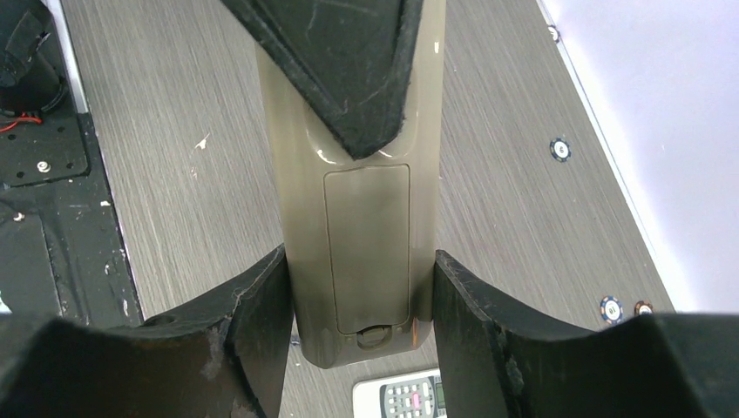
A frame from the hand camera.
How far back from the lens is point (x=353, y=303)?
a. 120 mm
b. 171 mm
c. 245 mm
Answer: a
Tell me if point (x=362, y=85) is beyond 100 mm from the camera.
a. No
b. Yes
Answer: a
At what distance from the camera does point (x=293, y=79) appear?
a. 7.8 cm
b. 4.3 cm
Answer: a
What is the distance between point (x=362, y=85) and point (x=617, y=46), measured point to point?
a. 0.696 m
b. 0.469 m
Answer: a
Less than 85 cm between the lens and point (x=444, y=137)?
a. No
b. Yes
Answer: b
